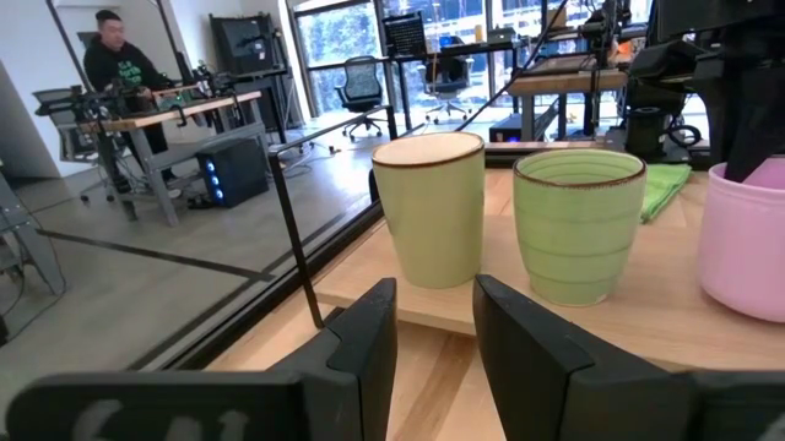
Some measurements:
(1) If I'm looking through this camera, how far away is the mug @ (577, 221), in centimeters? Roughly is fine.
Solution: 26 centimeters, roughly.
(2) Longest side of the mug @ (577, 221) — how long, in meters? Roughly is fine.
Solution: Estimated 0.12 meters.
